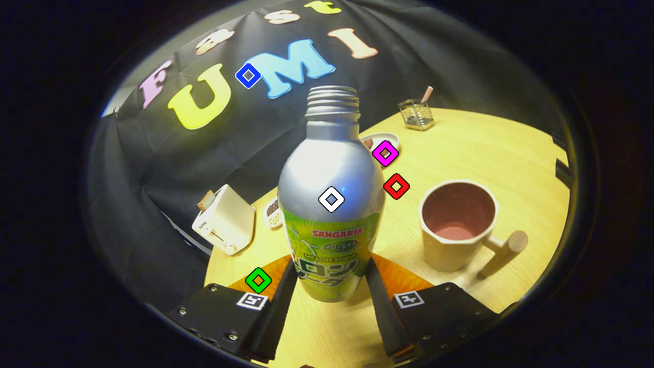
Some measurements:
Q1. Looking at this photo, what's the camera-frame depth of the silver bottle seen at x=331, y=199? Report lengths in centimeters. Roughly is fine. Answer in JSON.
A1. {"value_cm": 7}

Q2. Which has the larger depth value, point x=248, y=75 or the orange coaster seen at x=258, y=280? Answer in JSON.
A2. {"value": "point x=248, y=75"}

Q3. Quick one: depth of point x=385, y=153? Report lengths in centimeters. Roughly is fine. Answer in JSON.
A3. {"value_cm": 42}

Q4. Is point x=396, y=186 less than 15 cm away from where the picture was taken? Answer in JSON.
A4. {"value": false}

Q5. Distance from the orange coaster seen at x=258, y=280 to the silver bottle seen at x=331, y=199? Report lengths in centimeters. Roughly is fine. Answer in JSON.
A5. {"value_cm": 9}

